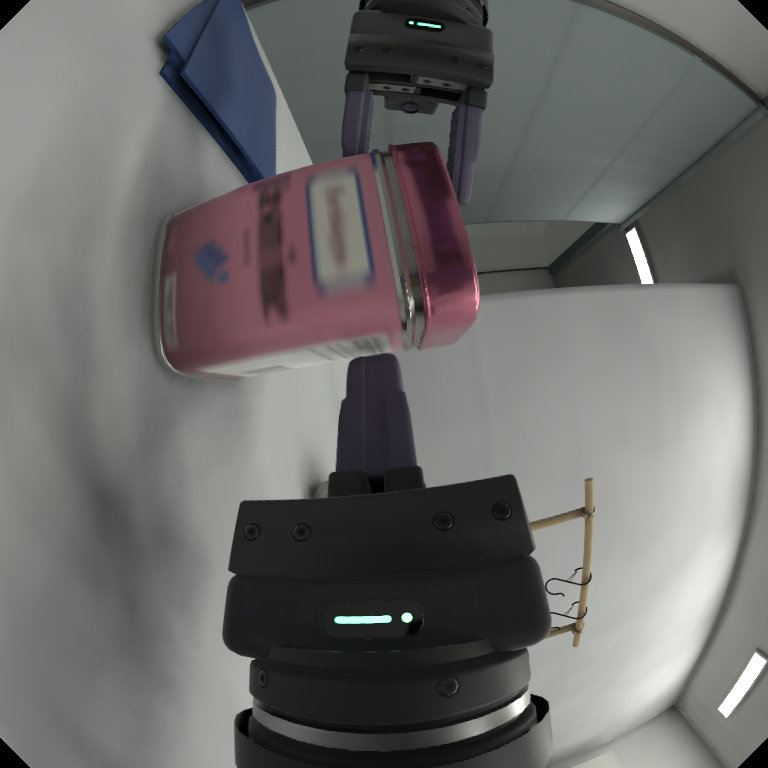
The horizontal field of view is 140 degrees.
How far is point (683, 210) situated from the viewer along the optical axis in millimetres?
1053

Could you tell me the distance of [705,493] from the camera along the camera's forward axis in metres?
0.816

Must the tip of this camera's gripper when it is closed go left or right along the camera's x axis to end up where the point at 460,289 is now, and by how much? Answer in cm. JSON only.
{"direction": "right", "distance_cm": 2.6}

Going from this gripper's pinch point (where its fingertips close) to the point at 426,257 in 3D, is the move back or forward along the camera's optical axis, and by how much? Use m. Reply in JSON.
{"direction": "back", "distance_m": 0.042}

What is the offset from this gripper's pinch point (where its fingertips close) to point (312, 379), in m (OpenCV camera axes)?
(-0.067, 0.001, 0.177)

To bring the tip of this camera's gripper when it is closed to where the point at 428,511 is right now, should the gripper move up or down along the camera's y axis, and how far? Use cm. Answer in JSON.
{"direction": "down", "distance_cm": 3.3}

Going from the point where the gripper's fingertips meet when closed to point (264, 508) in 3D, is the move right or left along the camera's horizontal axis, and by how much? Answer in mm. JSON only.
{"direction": "left", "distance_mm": 26}

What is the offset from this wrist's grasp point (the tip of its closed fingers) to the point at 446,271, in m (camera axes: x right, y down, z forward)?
(0.022, -0.028, -0.042)

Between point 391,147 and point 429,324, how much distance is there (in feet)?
0.222

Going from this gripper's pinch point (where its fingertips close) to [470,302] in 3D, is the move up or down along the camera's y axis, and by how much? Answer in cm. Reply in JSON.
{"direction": "up", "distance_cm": 1.9}

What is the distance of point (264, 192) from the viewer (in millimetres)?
94

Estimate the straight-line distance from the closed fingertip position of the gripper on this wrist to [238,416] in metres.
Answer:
0.081

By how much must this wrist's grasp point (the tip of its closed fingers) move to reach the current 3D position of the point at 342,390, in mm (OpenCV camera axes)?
(-56, 15, 320)

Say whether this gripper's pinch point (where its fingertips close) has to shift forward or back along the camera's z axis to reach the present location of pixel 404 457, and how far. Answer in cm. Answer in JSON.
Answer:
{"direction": "back", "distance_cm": 4.3}

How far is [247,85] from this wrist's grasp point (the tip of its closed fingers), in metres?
0.247

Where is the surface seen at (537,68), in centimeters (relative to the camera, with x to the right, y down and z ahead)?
(50.1, -103.0, 56.1)

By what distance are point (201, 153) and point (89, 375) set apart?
0.141 metres

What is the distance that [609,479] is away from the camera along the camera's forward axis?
0.865 meters

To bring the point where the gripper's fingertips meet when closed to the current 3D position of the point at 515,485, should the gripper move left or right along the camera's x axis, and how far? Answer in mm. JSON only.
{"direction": "right", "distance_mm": 34}
